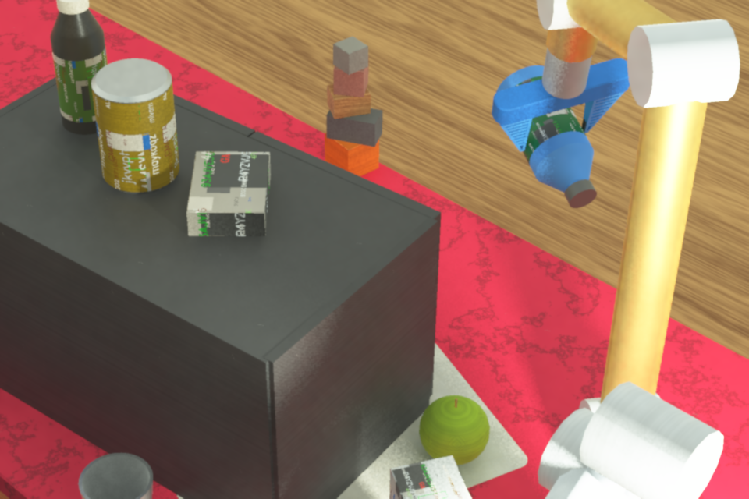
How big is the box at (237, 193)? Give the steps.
Actual size ≈ 7.3 cm
Endpoints: (190, 193), (269, 194)
Apparent size = √((269 − 190)² + (194 − 193)²) = 79 px
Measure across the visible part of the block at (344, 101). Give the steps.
Actual size ≈ 5.2 cm
Endpoints: (327, 101), (370, 101)
Apparent size = 370 − 327 = 43 px
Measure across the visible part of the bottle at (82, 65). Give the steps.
Actual size ≈ 5.1 cm
Endpoints: (54, 69), (107, 63)
Apparent size = √((107 − 54)² + (69 − 63)²) = 53 px
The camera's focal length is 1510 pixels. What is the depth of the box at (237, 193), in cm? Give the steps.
Distance = focal length × actual size ÷ apparent size = 1510 × 7.3 ÷ 79 = 139.5 cm
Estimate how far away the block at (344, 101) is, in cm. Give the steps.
Distance = focal length × actual size ÷ apparent size = 1510 × 5.2 ÷ 43 = 182.6 cm
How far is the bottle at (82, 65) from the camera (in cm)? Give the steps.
Distance = focal length × actual size ÷ apparent size = 1510 × 5.1 ÷ 53 = 145.3 cm
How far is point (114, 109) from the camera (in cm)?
137.8
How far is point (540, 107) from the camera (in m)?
1.472
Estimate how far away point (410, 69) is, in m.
3.239
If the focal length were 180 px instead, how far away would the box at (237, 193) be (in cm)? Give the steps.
Distance = focal length × actual size ÷ apparent size = 180 × 7.3 ÷ 79 = 16.6 cm
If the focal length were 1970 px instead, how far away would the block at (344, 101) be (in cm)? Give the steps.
Distance = focal length × actual size ÷ apparent size = 1970 × 5.2 ÷ 43 = 238.2 cm
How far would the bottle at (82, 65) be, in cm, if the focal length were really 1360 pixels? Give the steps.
Distance = focal length × actual size ÷ apparent size = 1360 × 5.1 ÷ 53 = 130.9 cm
